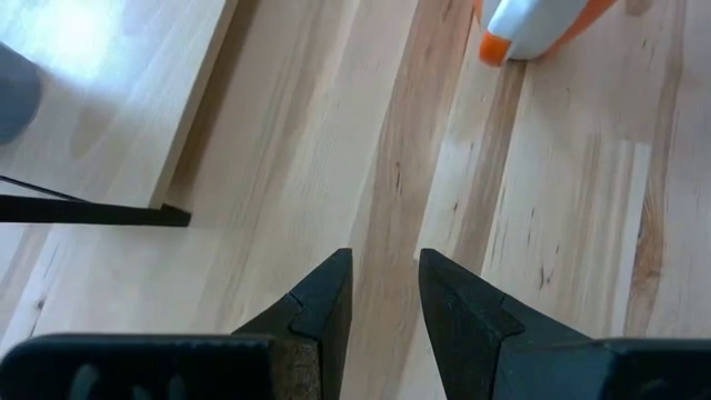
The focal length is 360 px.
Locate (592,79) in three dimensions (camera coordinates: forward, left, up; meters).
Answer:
(0.246, -0.162, 0.086)

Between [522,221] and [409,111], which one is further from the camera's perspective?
[409,111]

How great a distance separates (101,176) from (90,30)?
0.106 meters

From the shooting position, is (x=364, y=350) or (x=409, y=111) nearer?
(x=364, y=350)

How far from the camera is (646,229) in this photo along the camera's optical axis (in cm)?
22.3

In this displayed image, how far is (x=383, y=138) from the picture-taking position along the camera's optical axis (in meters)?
0.253

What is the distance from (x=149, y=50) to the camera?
0.772 ft

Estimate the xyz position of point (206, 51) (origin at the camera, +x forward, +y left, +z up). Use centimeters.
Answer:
(23.1, 9.8, 9.8)

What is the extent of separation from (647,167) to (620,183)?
21 millimetres

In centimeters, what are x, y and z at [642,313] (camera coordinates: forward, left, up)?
(21.4, -17.1, -6.6)

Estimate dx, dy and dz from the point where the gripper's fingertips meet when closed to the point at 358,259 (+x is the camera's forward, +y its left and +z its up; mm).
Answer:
(129, 10, -18)

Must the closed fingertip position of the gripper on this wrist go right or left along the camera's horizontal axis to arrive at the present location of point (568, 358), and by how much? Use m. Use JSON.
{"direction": "right", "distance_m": 0.016}

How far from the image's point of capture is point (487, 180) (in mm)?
240

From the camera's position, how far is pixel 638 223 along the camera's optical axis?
225 mm

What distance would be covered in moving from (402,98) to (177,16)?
0.531 feet

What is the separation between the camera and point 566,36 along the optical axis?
208mm

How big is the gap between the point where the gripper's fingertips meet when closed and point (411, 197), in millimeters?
138

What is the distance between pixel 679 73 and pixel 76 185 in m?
0.400

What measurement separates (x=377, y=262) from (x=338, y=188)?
5.7cm

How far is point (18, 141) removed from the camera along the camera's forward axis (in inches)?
9.12

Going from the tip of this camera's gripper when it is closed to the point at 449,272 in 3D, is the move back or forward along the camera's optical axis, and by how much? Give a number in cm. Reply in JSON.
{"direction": "back", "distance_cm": 2.3}

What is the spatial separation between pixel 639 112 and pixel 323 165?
21.5 cm

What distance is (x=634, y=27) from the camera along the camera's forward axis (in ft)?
0.819

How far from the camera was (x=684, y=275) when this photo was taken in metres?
0.216
